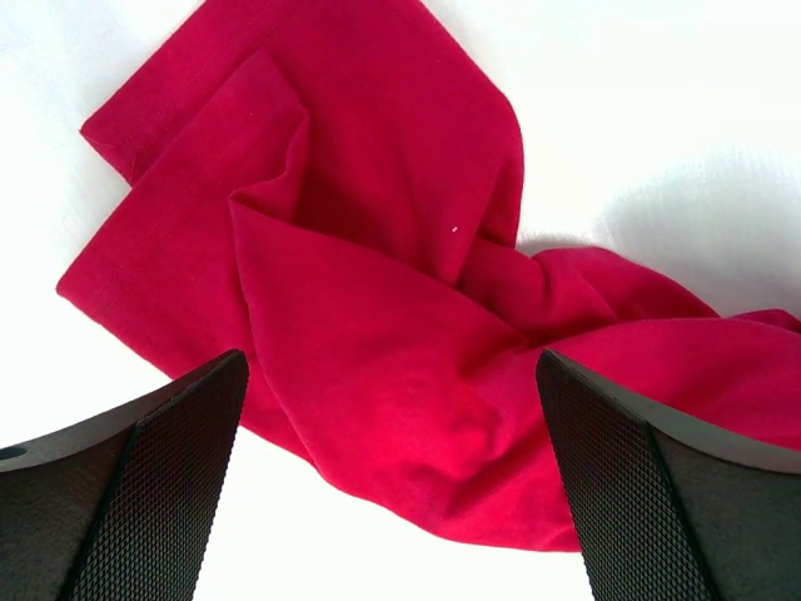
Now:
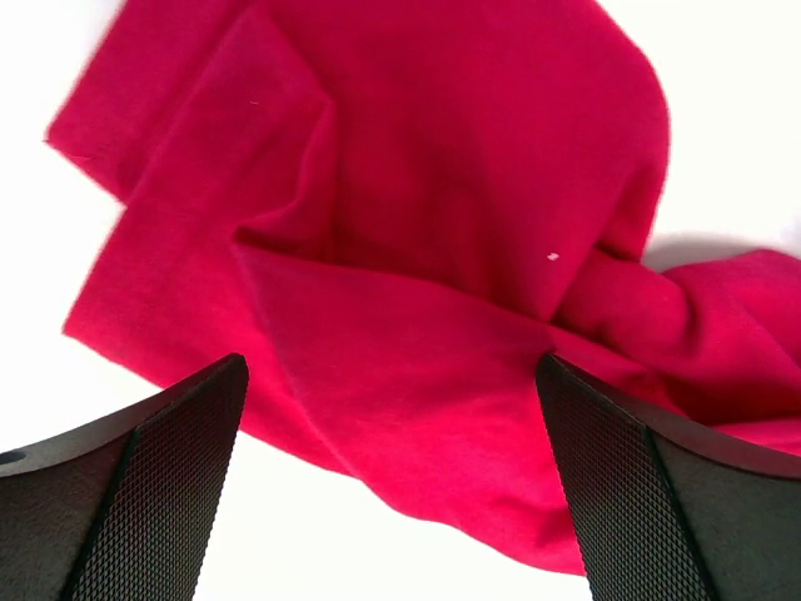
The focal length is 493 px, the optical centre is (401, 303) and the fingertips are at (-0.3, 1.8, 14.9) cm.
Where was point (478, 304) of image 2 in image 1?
[406, 270]
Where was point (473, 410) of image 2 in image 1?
[401, 364]
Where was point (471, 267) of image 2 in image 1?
[399, 244]
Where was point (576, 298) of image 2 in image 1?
[471, 272]
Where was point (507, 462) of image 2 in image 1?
[424, 423]
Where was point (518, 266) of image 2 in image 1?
[431, 239]
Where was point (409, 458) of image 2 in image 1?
[345, 418]
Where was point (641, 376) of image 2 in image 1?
[518, 341]
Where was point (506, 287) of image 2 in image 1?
[423, 257]
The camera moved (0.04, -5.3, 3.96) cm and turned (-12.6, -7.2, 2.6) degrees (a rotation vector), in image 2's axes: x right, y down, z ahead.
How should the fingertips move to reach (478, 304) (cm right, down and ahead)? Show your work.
In image 1: (406, 270)
Lens distortion: small
With the camera's turn undone = (406, 270) rotated by (12.6, 7.2, -2.6) degrees = (466, 155)
Parallax in y = 155 - 304 = -149 px
Pixels from centre = 155 - 303 = -148 px
Depth = (focal length · move down - pixels from centre · move ahead) / parallax = (493 · (-5.3) - (-148) · 3.96) / (-149) = (-2612.9 - (-586.08)) / (-149) = -2026.82 / (-149) = 13.6 cm
Right of the camera = (x - centre x) · depth / focal length = (478 - 401) · 13.6 / 493 = 2.1 cm
Down from the camera = (y - centre y) · depth / focal length = (304 - 303) · 13.6 / 493 = 0.0 cm
Offset = (right, down, depth) - fingertips = (2.1, 0.0, 13.6) - (-0.3, 1.8, 14.9) = (2.4, -1.8, -1.3) cm
Between the fingers? no
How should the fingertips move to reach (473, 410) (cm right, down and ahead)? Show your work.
In image 1: (401, 364)
Lens distortion: small
With the camera's turn undone = (401, 364) rotated by (12.6, 7.2, -2.6) degrees = (464, 254)
Parallax in y = 254 - 410 = -156 px
Pixels from centre = 254 - 303 = -49 px
Depth = (focal length · move down - pixels from centre · move ahead) / parallax = (493 · (-5.3) - (-49) · 3.96) / (-156) = (-2612.9 - (-194.04)) / (-156) = -2418.86 / (-156) = 15.5 cm
Right of the camera = (x - centre x) · depth / focal length = (473 - 401) · 15.5 / 493 = 2.3 cm
Down from the camera = (y - centre y) · depth / focal length = (410 - 303) · 15.5 / 493 = 3.4 cm
Offset = (right, down, depth) - fingertips = (2.3, 3.4, 15.5) - (-0.3, 1.8, 14.9) = (2.6, 1.6, 0.6) cm
Between the fingers? maybe
